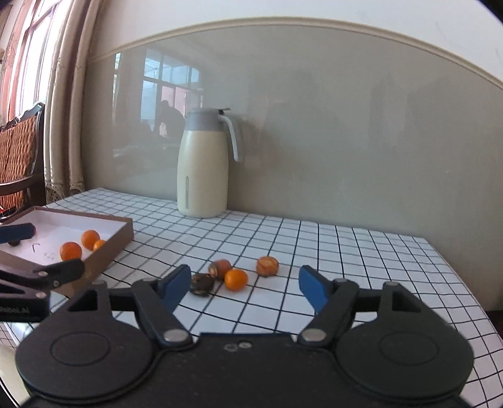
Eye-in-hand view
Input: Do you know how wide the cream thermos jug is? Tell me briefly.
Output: I'd say 127 millimeters.
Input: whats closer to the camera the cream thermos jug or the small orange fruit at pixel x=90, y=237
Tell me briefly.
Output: It looks like the small orange fruit is nearer.
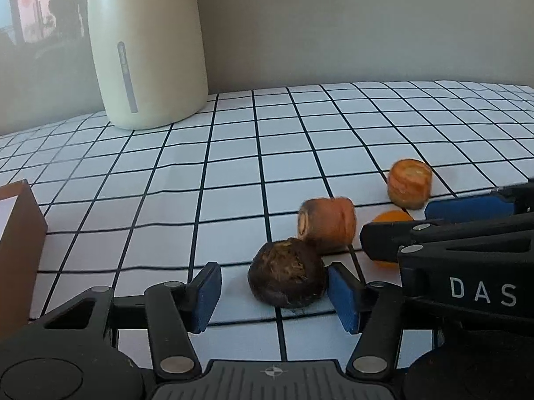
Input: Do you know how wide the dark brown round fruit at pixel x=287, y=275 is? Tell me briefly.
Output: I'd say 37 millimeters.
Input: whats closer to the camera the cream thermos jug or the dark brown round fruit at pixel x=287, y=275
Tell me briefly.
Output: It looks like the dark brown round fruit is nearer.
